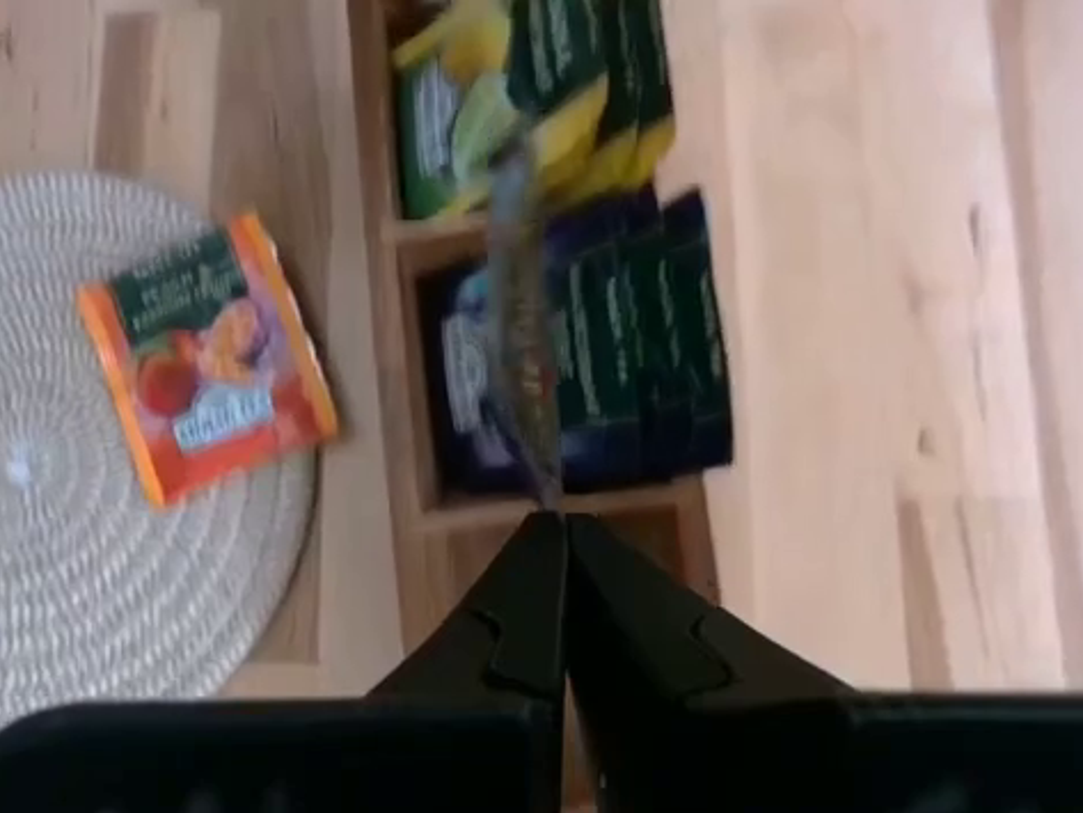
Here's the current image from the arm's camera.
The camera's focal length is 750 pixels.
### open gripper how much for the orange peach sachet, in millimetres? Just the number.
66

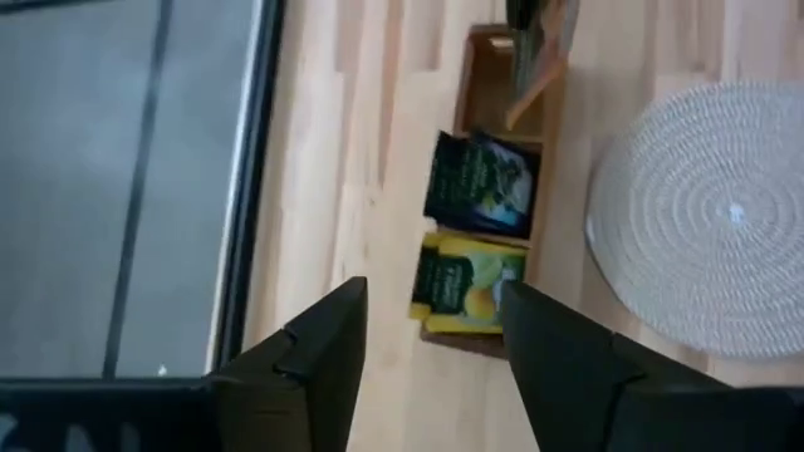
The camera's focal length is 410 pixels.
### open gripper how much for the dark sachet, in millimetres? Just the number.
81

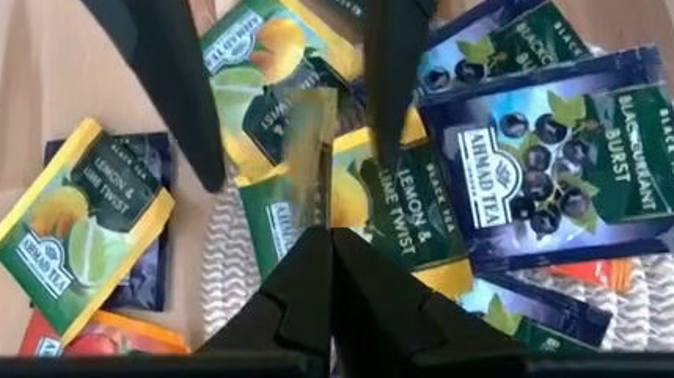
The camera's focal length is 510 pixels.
### open gripper how much for the lemon-lime sachet at (84, 221), in millimetres? Just the number.
74

